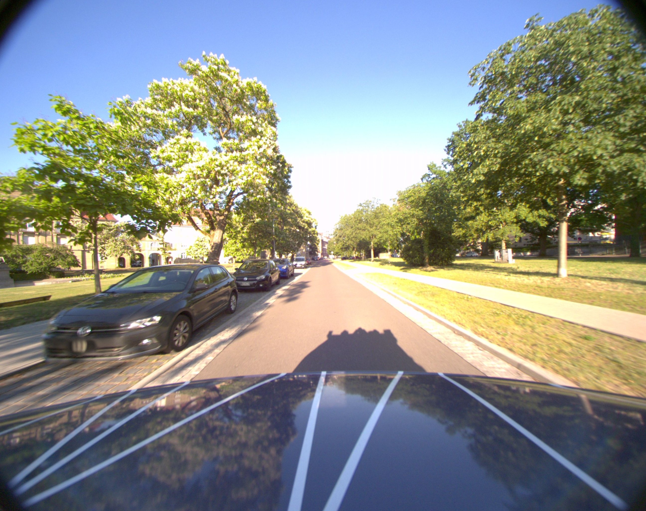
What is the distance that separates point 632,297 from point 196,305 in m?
10.7

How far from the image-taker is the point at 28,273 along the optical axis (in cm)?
3568

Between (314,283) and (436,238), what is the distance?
12432mm

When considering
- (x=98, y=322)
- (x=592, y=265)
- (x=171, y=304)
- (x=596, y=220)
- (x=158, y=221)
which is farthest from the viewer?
(x=596, y=220)

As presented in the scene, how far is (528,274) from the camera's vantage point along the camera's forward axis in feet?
38.9

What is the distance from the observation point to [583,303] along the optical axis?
19.5 ft

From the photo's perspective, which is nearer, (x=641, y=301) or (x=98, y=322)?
(x=98, y=322)

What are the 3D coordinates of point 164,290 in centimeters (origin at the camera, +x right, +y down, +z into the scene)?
(-379, 76, 536)

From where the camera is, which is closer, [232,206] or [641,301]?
[641,301]

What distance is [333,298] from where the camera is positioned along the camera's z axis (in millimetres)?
8654

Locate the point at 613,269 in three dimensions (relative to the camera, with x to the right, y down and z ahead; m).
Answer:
(16.26, 0.63, 12.74)

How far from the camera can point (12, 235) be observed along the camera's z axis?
22.8 feet

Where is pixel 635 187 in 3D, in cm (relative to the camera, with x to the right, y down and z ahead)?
(889, -202, 648)

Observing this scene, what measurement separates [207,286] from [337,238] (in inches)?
1978

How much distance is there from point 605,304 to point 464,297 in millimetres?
2994

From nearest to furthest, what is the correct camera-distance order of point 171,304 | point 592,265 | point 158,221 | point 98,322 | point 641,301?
1. point 98,322
2. point 171,304
3. point 641,301
4. point 158,221
5. point 592,265

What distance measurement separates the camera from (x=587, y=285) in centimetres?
736

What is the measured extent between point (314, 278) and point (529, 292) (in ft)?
41.0

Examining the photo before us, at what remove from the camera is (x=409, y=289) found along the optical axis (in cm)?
962

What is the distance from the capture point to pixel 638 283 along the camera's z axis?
818cm

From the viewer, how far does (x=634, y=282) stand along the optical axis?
8.36 meters

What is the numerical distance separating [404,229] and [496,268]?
283 inches
